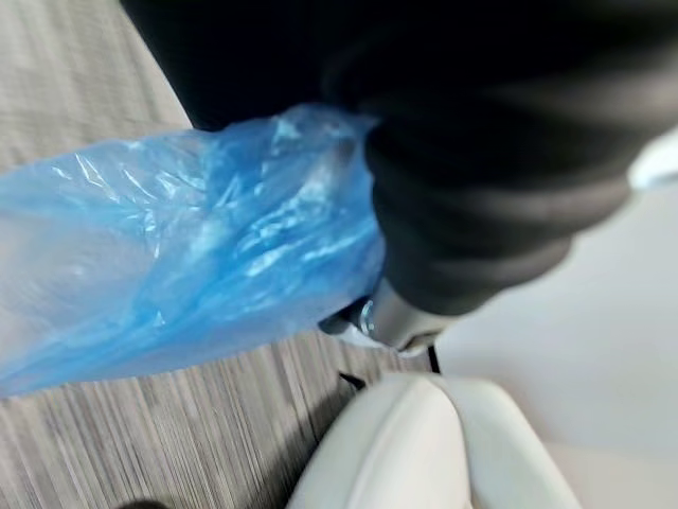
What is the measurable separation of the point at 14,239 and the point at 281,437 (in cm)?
81.6

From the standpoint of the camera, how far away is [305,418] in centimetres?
89.0

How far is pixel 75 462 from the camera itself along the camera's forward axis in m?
0.509

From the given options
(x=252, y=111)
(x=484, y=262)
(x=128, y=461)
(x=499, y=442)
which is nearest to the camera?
(x=484, y=262)

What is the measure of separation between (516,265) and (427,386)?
0.857 m

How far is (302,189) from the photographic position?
0.100 m

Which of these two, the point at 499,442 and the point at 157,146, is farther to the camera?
the point at 499,442

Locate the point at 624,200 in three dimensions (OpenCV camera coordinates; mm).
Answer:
(53, -14, 63)

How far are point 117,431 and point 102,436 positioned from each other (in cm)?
2.2

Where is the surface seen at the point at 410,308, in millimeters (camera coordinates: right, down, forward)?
(20, 11, 102)

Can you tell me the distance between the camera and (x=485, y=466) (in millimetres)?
849

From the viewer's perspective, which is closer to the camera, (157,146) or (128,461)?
(157,146)

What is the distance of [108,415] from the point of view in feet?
1.803

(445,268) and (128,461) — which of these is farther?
(128,461)

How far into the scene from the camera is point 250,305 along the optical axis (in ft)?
0.370

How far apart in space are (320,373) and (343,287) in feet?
2.875

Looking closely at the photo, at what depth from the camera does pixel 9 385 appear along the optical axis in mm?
115

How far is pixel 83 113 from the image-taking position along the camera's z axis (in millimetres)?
548

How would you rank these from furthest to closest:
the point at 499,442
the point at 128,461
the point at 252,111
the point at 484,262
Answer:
the point at 499,442, the point at 128,461, the point at 252,111, the point at 484,262

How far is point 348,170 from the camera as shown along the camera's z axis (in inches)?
3.82

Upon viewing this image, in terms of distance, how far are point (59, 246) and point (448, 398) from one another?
0.853 metres

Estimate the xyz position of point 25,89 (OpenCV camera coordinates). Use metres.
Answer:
(-0.481, -0.275, 0.490)

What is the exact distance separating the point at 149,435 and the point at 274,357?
11.83 inches
